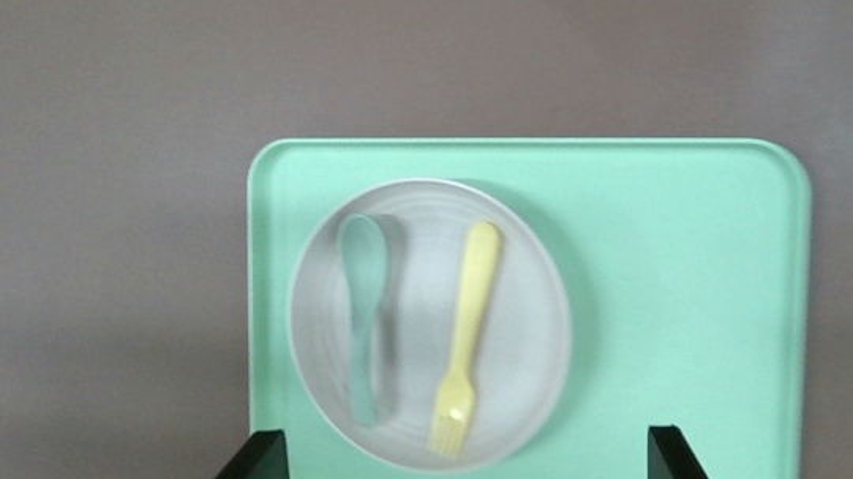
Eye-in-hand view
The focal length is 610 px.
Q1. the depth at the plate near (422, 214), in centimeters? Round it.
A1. 42 cm.

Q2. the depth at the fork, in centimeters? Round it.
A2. 41 cm.

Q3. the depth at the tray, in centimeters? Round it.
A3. 38 cm.

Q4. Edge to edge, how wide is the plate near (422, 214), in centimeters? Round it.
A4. 19 cm.

